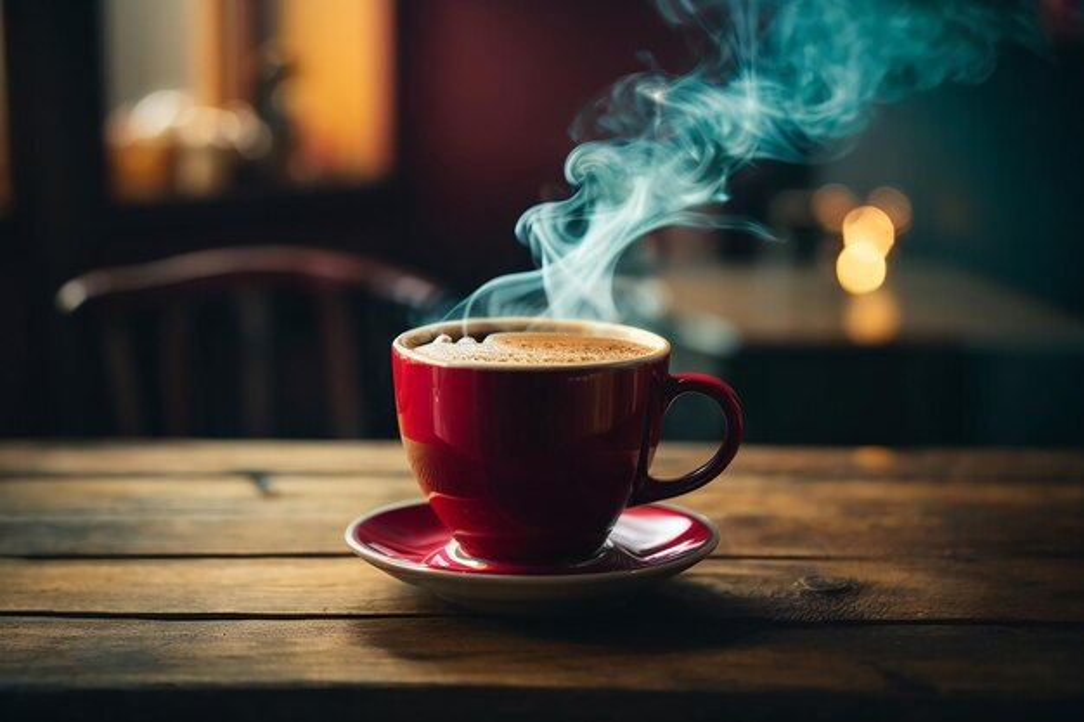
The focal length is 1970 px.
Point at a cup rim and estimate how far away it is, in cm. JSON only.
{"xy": [530, 324], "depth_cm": 73.0}
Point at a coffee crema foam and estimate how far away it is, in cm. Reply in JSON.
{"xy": [534, 348], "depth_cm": 70.8}
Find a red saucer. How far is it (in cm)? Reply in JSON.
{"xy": [530, 586], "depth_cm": 64.2}
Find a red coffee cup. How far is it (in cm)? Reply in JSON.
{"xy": [544, 440], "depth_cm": 65.3}
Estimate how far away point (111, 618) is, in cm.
66.0
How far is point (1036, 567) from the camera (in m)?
0.718
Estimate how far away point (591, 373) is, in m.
0.651
